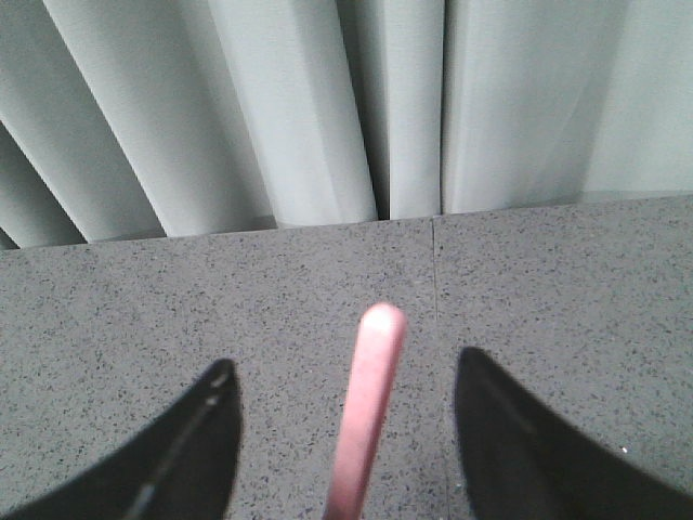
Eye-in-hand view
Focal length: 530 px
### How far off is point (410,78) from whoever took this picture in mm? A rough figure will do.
Around 343 mm.

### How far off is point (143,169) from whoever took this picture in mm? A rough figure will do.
Around 413 mm.

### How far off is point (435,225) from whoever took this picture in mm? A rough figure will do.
Around 413 mm.

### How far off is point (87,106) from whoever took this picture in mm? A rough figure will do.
Around 416 mm.

